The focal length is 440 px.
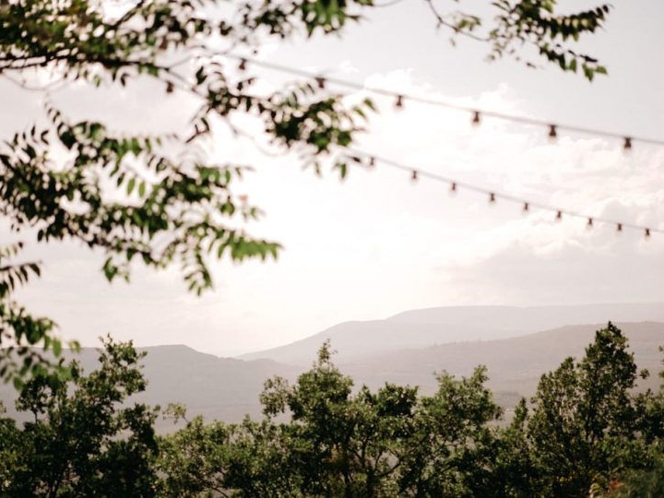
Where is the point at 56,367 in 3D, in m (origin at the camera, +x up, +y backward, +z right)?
(-1.25, -4.61, -2.91)

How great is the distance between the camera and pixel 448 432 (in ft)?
67.8

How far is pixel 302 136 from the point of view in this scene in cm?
428

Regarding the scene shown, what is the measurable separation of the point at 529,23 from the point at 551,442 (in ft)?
87.6

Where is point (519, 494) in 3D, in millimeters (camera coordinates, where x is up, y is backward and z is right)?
(-11483, -20610, 8759)

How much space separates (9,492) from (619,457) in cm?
2481

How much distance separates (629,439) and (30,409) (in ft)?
95.5

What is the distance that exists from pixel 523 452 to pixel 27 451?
76.4 feet

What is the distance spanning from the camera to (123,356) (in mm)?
18079

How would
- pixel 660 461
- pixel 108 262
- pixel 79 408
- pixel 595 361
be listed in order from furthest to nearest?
pixel 595 361, pixel 79 408, pixel 660 461, pixel 108 262

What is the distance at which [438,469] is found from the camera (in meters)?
20.9

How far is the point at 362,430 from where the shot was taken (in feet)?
70.4

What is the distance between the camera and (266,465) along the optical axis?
21.4m

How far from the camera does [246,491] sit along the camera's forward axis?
21.5m

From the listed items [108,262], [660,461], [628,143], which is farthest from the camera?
[660,461]

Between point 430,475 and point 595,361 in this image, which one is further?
point 595,361

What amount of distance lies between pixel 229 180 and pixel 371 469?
68.9ft

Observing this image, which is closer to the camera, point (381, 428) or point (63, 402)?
point (63, 402)

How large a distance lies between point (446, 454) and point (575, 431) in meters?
9.79

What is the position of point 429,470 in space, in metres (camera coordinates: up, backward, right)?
(-11.03, -21.90, 4.83)

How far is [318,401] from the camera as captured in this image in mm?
21243

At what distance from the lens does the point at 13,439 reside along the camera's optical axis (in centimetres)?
1631

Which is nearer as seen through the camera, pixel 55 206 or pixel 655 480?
pixel 55 206
